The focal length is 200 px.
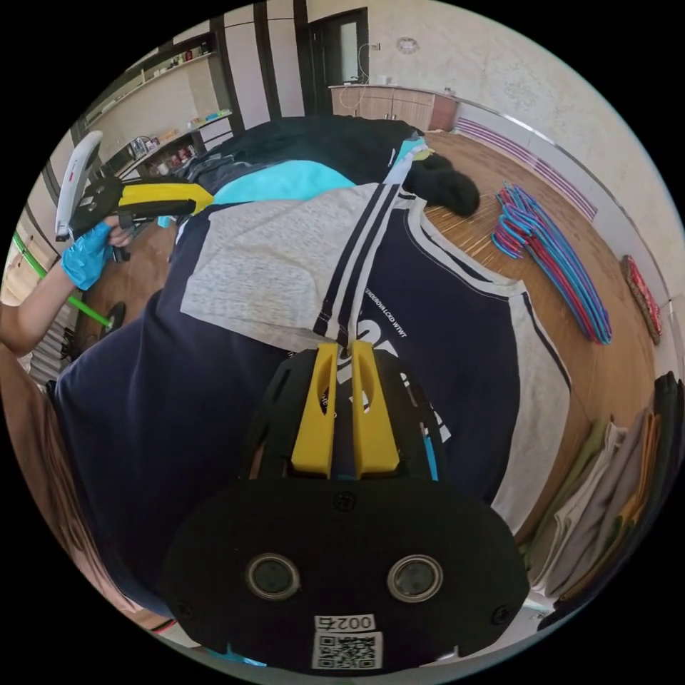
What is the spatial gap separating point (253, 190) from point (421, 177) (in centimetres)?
32.7

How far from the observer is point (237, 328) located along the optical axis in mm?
198

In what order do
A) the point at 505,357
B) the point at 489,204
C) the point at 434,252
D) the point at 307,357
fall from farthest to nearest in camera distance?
the point at 489,204, the point at 434,252, the point at 505,357, the point at 307,357

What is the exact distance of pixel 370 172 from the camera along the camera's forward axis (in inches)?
11.38

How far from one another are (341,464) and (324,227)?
286mm

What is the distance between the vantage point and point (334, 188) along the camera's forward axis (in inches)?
10.86

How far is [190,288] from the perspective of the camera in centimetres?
20.1

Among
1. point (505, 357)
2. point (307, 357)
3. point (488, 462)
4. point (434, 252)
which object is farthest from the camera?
point (434, 252)

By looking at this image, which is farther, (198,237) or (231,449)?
(198,237)

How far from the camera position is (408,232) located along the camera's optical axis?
27.4 cm

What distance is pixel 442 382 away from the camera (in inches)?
7.37

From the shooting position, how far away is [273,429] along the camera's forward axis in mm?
67

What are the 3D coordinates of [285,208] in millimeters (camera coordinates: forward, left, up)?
(248, 88, 203)

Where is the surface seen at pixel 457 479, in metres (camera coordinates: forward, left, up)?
(0.147, -0.108, -0.130)

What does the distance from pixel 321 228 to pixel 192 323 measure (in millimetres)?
208

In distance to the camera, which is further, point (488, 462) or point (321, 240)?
point (321, 240)

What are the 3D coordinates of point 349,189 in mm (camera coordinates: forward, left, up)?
(275, -9, 262)

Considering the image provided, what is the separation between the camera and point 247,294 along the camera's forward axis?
0.206m

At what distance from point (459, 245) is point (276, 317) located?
0.319 meters

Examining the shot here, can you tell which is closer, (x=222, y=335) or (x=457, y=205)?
(x=222, y=335)

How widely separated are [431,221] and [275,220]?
0.902 ft

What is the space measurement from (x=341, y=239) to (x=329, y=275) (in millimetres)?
65

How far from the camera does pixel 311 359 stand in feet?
0.329
